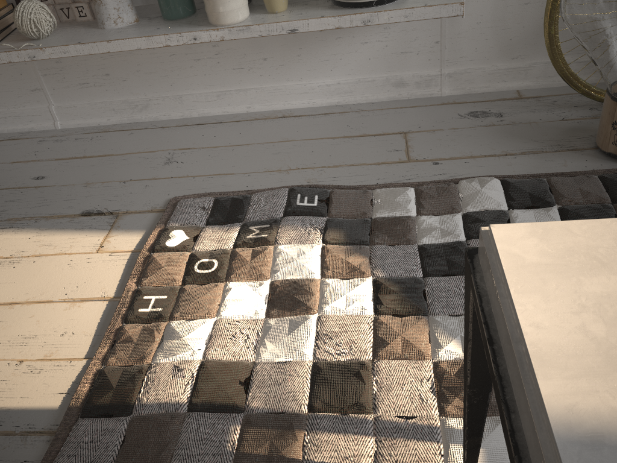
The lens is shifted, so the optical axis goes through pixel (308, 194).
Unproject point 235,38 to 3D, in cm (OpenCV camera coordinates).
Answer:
(-19, -41, 140)

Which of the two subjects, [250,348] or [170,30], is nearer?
[250,348]

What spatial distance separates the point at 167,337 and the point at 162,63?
1.05 m

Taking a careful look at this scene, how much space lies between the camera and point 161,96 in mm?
1862

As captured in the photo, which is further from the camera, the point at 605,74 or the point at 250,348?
the point at 605,74

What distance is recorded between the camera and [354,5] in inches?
53.6

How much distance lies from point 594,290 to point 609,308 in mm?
19

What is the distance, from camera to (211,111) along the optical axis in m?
1.86

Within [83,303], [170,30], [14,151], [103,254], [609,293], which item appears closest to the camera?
[609,293]

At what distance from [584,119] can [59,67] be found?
1.69 m

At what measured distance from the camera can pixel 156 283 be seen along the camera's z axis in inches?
46.7

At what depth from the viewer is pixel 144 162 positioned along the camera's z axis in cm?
167

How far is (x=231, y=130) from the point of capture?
5.77ft

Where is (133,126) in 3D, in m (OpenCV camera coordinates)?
(-0.62, -0.24, 1.88)

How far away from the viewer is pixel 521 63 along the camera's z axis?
1696 mm

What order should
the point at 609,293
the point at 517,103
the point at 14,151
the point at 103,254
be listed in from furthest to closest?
the point at 14,151
the point at 517,103
the point at 103,254
the point at 609,293

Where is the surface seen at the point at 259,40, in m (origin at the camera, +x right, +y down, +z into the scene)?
(-0.16, -0.50, 1.72)

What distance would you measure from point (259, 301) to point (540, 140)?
91 cm

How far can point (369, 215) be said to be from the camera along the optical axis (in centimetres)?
129

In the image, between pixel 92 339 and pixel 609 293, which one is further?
pixel 92 339

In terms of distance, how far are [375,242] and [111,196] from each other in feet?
2.61

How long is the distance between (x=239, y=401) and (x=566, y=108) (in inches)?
50.1

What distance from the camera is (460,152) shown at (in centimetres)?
148
